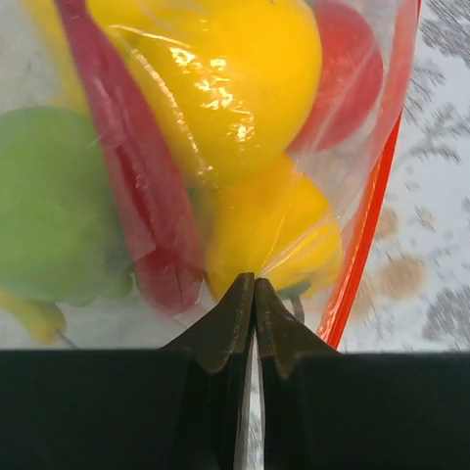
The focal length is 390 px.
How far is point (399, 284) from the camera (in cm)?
26.2
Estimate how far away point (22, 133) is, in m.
0.213
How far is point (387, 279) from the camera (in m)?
0.261
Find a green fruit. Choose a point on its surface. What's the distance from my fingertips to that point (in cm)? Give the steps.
Where the fingertips would meet: pixel (254, 285), depth ≈ 14.9 cm
Green fruit: pixel (37, 230), depth ≈ 20.8 cm
Ahead = object depth - fingertip depth = 20.8 - 14.9 = 5.9 cm
Right of the fingertips ≈ -11.8 cm
Down from the fingertips ≈ -2.2 cm
Distance = √(ahead² + right² + down²) = √(5.9² + (-11.8)² + (-2.2)²) = 13.4 cm
